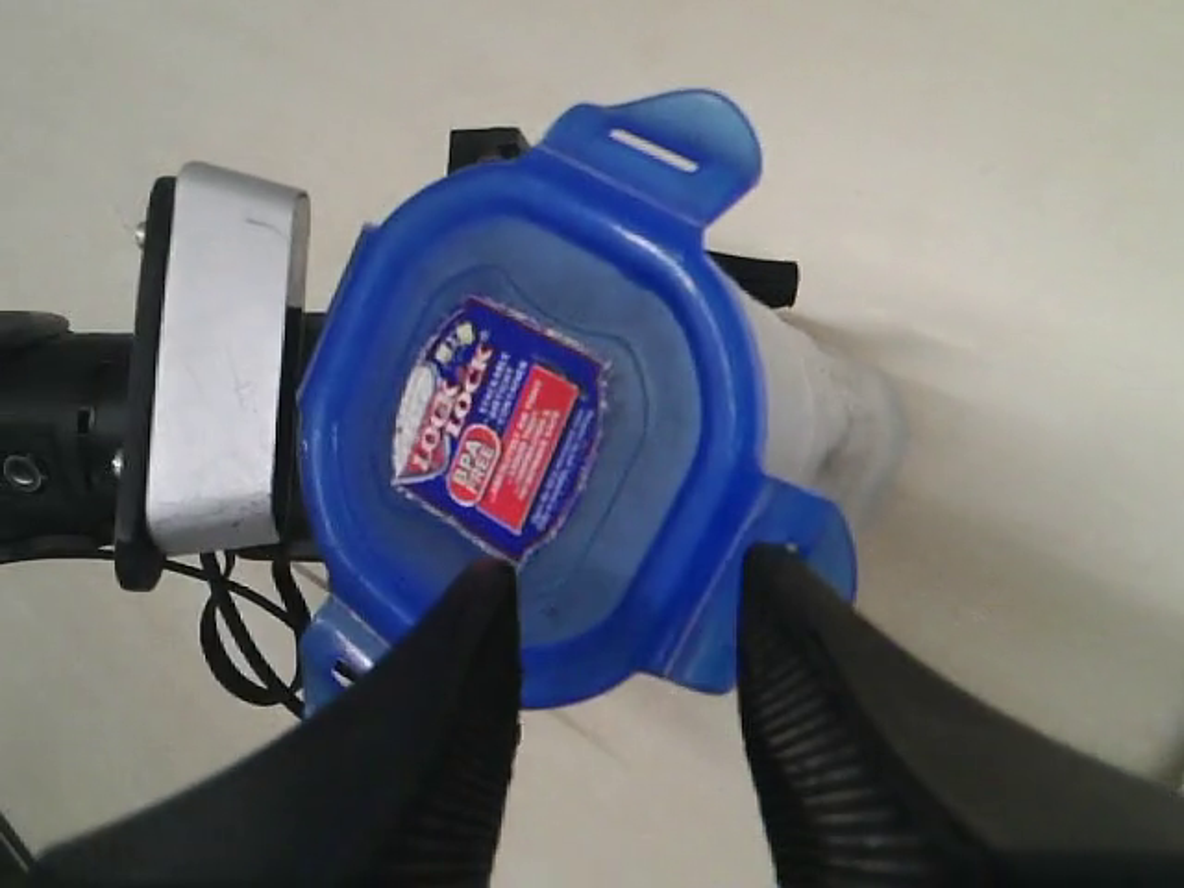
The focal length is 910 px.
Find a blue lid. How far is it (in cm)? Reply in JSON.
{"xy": [531, 393], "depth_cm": 14.8}
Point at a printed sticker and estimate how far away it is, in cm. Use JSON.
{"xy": [500, 417], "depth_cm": 15.2}
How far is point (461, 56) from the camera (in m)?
0.38
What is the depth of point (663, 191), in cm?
13.9
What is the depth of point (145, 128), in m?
0.47
